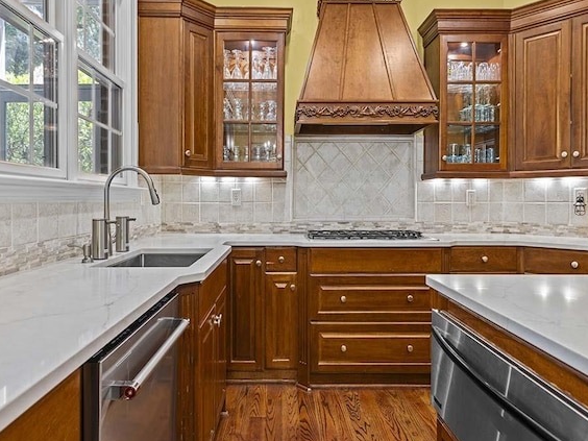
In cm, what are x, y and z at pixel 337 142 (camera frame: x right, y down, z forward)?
(34, -61, 367)

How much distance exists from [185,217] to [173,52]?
1213mm

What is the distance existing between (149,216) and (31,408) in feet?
8.80

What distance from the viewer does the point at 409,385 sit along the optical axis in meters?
3.05

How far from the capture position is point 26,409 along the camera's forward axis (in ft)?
2.19

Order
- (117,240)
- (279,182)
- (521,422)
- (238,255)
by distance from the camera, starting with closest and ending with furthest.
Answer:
1. (521,422)
2. (117,240)
3. (238,255)
4. (279,182)

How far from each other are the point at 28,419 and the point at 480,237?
10.4ft

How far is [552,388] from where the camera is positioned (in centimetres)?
85

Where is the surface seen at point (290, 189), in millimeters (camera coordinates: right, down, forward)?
(-29, -244, 3655)

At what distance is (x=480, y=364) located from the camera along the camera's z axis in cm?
109

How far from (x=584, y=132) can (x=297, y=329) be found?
2282 mm

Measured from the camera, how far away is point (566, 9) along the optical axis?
314 centimetres

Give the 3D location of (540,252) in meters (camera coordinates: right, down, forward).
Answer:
(1.57, 0.21, 3.04)

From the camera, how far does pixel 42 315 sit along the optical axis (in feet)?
3.46

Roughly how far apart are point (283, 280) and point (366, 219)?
101 centimetres

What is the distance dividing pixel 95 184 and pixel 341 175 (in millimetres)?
1955

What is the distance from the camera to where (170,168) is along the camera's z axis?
10.1 feet

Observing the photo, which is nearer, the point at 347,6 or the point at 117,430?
the point at 117,430

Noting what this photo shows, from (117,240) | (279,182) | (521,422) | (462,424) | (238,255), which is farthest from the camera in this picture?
(279,182)

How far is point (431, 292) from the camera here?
304 centimetres

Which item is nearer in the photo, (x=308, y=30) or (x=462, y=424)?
(x=462, y=424)

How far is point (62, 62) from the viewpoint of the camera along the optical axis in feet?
6.88

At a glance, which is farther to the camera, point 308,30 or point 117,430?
point 308,30
